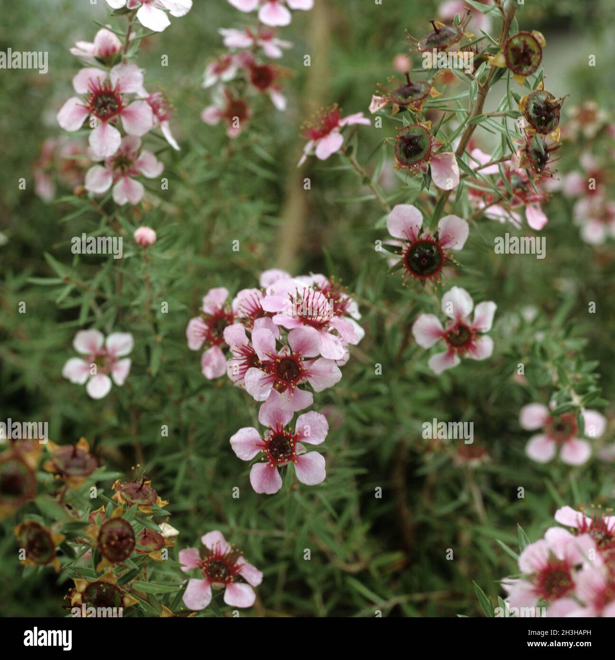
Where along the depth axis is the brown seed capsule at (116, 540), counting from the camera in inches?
6.7 inches

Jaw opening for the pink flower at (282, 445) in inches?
0.7 inches

